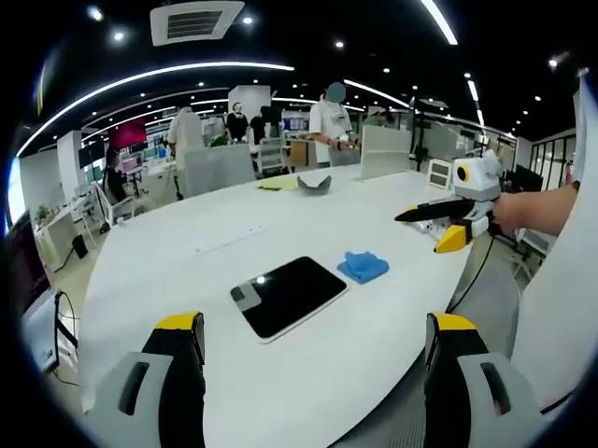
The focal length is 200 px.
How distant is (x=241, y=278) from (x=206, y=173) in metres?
0.882

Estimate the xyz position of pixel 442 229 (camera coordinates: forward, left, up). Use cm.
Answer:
(65.7, -51.5, -0.1)

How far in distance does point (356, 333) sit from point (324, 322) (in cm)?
6.6

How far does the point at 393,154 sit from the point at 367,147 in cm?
39.0

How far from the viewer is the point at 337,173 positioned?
1.413 metres

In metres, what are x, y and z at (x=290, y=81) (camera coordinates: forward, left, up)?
(4.591, 0.612, 4.292)

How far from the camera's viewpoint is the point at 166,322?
0.078 meters

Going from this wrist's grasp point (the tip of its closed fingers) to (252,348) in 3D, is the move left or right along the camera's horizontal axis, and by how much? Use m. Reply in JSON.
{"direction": "left", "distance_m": 0.102}

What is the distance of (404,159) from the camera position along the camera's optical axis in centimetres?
155.3

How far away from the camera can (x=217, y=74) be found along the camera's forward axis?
3411 millimetres

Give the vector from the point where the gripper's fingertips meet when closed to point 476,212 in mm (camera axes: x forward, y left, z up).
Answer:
(69, -221, 72)

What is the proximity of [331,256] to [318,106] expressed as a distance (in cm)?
152.7

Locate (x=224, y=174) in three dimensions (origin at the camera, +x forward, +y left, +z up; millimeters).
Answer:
(1133, 544, 346)

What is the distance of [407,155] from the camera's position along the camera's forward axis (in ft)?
5.198

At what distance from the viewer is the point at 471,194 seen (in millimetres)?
227

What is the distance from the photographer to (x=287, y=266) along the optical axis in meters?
0.498

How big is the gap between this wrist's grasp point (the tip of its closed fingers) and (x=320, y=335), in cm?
25.5

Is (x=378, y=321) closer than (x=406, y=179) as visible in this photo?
Yes

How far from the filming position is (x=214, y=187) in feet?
3.600

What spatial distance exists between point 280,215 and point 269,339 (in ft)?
1.726

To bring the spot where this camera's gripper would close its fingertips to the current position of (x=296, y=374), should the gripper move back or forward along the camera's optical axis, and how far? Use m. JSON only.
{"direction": "forward", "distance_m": 0.136}

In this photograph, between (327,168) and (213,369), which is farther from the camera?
(327,168)

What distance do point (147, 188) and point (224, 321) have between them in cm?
260.9

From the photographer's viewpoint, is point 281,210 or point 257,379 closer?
point 257,379

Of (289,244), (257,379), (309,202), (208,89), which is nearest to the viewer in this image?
(257,379)

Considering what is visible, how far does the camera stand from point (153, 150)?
4407 millimetres

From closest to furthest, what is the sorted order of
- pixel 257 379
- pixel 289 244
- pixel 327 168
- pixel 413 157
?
pixel 257 379 < pixel 289 244 < pixel 327 168 < pixel 413 157
